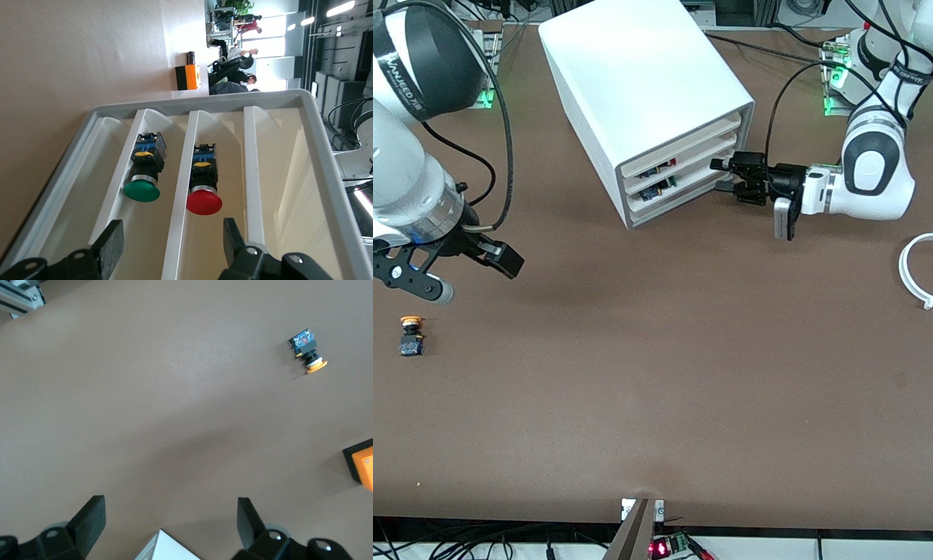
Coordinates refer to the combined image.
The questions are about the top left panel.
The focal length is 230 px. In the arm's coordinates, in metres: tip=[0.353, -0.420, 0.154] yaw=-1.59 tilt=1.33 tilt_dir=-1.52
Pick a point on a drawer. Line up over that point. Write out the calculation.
Drawer: pixel (315, 116)
Going straight down, the gripper lands at: (3, 213)
Offset right in the image ≈ 0.104 m
Offset up in the image ≈ 0.086 m
Image right, in the arm's axes = (cos(yaw), sin(yaw)) = (cos(-1.59), sin(-1.59)) = (-0.019, -1.000)
Image up, in the arm's axes = (-sin(yaw), cos(yaw)) = (1.000, -0.019)
Move = offset right · image right + offset up · image up = 0.104 · (-0.019, -1.000) + 0.086 · (1.000, -0.019) = (0.084, -0.106) m
New position = tip + move = (0.353, -0.420) + (0.084, -0.106) = (0.437, -0.526) m
Distance to move = √(0.084² + (-0.106)²) = 0.135 m
Already lined up (within 0.02 m)? 0.135 ≥ 0.02, so no
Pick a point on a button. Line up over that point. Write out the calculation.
Button: pixel (203, 195)
Going straight down, the gripper lands at: (3, 213)
Offset right in the image ≈ 0.059 m
Offset up in the image ≈ 0.009 m
Image right, in the arm's axes = (cos(yaw), sin(yaw)) = (cos(-1.59), sin(-1.59)) = (-0.019, -1.000)
Image up, in the arm's axes = (-sin(yaw), cos(yaw)) = (1.000, -0.019)
Move = offset right · image right + offset up · image up = 0.059 · (-0.019, -1.000) + 0.009 · (1.000, -0.019) = (0.008, -0.059) m
New position = tip + move = (0.353, -0.420) + (0.008, -0.059) = (0.361, -0.479) m
Distance to move = √(0.008² + (-0.059)²) = 0.060 m
Already lined up (within 0.02 m)? 0.060 ≥ 0.02, so no
